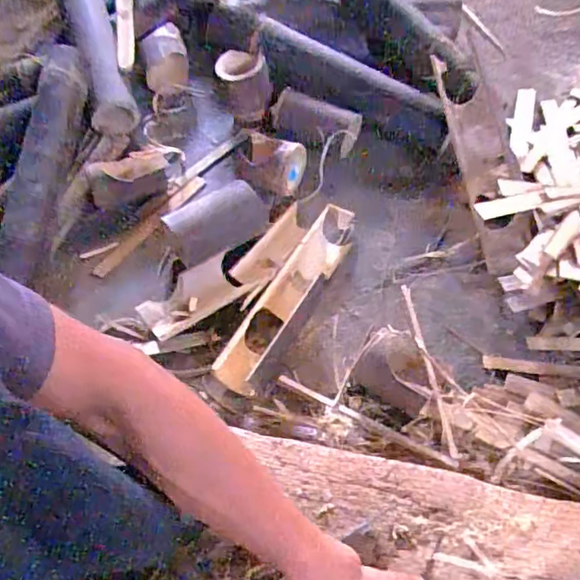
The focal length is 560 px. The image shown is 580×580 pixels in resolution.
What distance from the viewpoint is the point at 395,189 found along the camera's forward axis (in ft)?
2.92

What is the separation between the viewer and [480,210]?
0.71 metres

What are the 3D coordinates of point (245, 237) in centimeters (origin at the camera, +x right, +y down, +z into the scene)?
(-6.3, -7.2, 81.5)

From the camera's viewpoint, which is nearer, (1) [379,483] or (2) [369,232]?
(1) [379,483]

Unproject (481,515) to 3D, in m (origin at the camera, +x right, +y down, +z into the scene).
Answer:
(0.204, 0.240, 0.578)

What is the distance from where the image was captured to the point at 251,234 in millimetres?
817

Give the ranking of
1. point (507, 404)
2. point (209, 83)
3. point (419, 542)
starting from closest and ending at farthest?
point (419, 542) < point (507, 404) < point (209, 83)

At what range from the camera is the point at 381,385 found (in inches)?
27.36

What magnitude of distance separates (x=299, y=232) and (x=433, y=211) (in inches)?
8.34

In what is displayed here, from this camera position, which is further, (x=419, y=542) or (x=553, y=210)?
(x=553, y=210)

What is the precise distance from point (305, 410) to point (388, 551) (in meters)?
0.19

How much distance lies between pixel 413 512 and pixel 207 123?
72.1 centimetres

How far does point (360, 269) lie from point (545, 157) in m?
0.34

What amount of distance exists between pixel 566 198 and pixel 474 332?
0.678 ft

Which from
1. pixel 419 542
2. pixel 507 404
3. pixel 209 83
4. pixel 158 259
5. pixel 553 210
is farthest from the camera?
pixel 209 83

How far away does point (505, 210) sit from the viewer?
72.8 centimetres

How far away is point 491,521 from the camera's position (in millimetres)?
576

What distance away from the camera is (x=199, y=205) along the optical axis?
81.5 cm

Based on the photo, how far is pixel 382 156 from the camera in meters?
0.90

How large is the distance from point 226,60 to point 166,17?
20.9cm

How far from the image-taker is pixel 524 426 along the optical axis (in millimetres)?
641

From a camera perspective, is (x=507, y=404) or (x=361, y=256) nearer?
(x=507, y=404)

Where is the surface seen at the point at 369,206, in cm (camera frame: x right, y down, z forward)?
(12.1, -12.4, 87.1)
